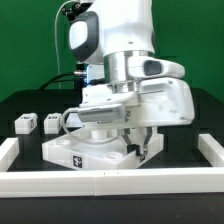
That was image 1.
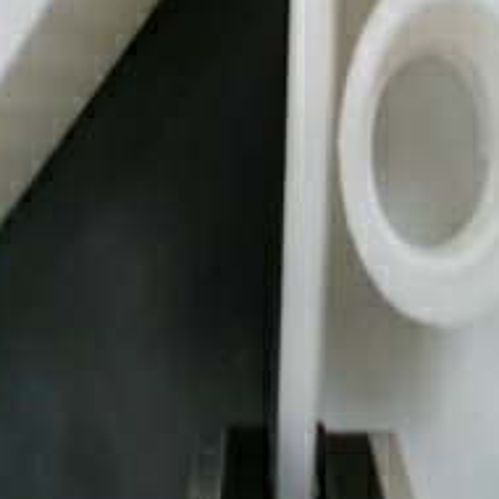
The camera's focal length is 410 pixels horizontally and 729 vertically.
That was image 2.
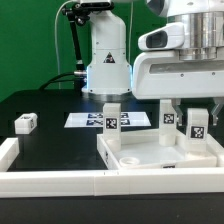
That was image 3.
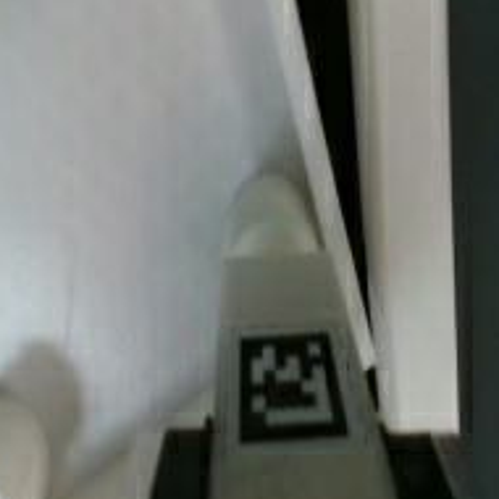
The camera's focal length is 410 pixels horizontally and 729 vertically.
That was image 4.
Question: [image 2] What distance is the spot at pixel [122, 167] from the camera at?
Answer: Approximately 116mm.

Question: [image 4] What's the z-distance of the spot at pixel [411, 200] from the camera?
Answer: Approximately 122mm.

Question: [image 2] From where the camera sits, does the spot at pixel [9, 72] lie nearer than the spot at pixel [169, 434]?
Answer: Yes.

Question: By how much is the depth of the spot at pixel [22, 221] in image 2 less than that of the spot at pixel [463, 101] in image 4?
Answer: 21mm.

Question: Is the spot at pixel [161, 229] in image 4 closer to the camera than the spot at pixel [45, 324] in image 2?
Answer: No.

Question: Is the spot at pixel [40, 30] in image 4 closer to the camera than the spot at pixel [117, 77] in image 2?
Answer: No.

